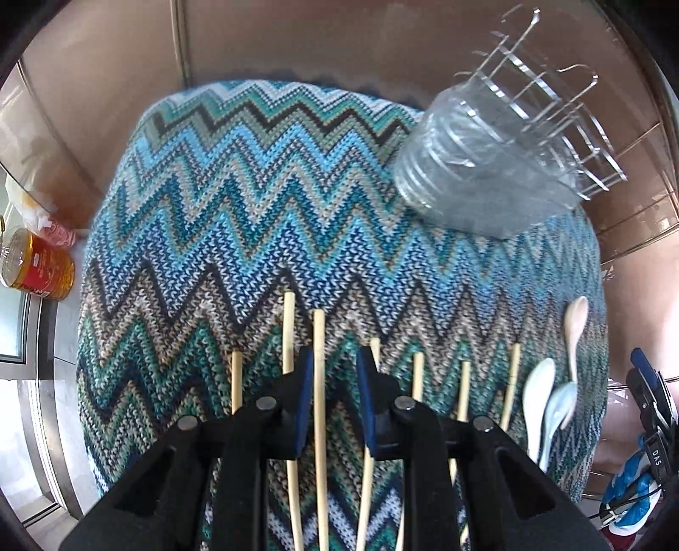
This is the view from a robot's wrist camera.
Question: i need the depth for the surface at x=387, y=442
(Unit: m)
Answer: 0.072

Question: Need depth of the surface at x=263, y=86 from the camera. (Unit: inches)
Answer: 7.7

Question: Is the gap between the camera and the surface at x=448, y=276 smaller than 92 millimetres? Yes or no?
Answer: No

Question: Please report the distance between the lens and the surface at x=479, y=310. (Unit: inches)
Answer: 7.4

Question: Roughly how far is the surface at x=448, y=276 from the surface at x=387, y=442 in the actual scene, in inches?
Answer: 5.8

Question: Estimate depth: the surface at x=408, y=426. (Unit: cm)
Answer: 7.6

